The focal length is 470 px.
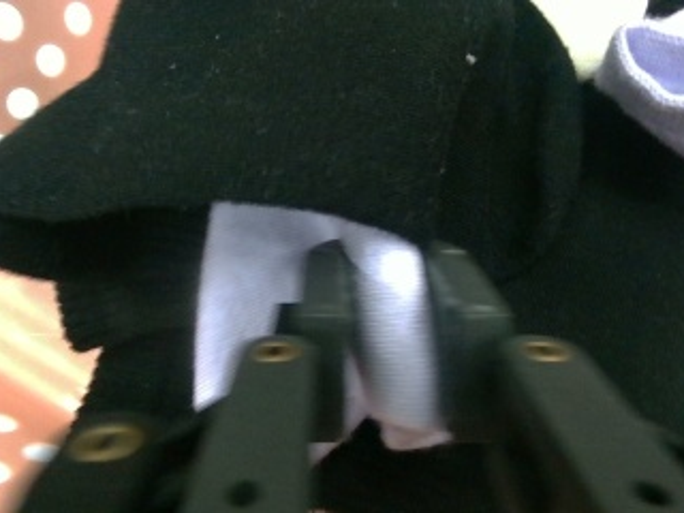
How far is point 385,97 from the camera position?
84mm

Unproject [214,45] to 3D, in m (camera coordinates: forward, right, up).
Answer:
(0.085, -0.023, 0.039)

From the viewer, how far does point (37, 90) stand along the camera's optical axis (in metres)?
0.135

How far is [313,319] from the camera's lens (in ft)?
0.244

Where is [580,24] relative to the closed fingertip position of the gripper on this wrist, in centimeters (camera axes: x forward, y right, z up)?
(1.0, 5.4, 7.0)

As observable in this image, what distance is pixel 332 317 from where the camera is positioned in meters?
0.074

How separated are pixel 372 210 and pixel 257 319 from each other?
3.1 centimetres

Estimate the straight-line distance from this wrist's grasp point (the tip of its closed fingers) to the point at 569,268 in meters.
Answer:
0.047

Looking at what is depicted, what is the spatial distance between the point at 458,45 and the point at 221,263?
6.2cm

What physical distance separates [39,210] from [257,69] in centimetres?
4.4

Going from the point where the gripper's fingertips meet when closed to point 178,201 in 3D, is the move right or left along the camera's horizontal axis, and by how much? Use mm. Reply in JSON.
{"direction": "left", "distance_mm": 37}

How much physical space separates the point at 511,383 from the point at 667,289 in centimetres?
7.0

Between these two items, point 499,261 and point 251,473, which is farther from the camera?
point 499,261

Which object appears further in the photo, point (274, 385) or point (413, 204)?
point (413, 204)

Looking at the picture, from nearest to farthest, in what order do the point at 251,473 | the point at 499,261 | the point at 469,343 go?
1. the point at 251,473
2. the point at 469,343
3. the point at 499,261

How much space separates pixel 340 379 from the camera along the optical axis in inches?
2.84

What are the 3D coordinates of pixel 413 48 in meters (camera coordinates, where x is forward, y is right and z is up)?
(0.085, 0.013, 0.038)

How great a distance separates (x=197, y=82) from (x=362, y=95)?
0.098ft

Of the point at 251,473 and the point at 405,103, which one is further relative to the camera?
the point at 405,103

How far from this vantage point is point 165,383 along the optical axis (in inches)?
3.88

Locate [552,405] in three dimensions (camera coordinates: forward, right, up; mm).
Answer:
(57, 26, -18)

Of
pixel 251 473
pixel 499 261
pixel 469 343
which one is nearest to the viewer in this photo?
pixel 251 473

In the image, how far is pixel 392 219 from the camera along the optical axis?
0.279ft

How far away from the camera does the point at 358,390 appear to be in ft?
0.280

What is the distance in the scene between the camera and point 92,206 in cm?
7.6

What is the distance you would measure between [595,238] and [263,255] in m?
0.081
